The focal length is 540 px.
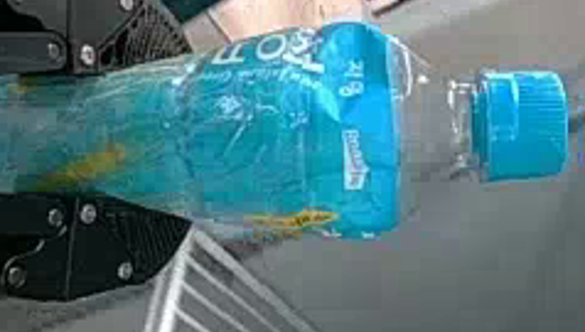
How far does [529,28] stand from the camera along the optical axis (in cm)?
24.7

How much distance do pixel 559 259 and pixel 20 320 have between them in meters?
0.398

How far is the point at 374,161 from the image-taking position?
110 millimetres

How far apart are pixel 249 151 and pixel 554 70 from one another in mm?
213

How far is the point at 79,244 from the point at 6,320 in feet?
1.108

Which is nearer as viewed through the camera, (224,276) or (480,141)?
(480,141)

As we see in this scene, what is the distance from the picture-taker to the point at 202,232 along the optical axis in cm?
34.5

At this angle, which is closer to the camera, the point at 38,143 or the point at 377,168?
the point at 377,168

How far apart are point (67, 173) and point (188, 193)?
0.124 feet

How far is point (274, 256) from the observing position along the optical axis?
1.206 feet

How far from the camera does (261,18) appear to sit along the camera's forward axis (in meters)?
1.370

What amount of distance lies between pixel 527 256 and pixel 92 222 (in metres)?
0.315

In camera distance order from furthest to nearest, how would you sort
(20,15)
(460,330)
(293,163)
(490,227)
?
1. (460,330)
2. (490,227)
3. (20,15)
4. (293,163)

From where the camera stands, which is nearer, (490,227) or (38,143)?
(38,143)

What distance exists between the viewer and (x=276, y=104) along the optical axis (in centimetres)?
11.2

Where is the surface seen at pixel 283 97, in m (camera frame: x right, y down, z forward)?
(-0.001, -0.015, 0.112)

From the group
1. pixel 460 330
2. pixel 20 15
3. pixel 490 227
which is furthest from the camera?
pixel 460 330

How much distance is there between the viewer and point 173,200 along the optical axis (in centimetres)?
13.8

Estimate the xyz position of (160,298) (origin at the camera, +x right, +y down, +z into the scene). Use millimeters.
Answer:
(-68, 69, 297)

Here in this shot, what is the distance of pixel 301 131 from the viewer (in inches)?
4.29

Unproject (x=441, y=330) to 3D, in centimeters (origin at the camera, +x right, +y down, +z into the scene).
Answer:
(12.3, 13.5, 43.4)

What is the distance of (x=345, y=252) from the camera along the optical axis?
36.4 centimetres

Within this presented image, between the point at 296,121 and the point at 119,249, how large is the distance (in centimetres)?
7.4
